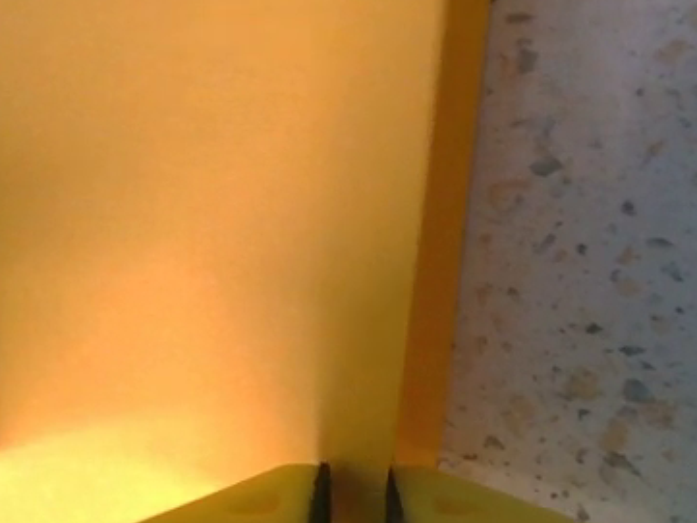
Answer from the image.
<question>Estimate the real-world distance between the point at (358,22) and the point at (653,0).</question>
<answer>1.2 in.</answer>
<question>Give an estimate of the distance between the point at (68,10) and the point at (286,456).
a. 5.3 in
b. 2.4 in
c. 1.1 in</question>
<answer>b</answer>
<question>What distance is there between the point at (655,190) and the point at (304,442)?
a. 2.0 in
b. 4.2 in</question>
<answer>a</answer>
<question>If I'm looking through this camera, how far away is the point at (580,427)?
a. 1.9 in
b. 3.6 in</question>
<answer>b</answer>
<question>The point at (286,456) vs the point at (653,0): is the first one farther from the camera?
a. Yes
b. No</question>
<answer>a</answer>
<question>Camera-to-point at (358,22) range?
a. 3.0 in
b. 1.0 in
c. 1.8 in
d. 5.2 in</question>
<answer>a</answer>
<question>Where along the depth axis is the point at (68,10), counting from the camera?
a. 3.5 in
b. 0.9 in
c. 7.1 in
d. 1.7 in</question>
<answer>a</answer>
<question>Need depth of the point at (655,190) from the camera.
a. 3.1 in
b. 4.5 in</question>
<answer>a</answer>
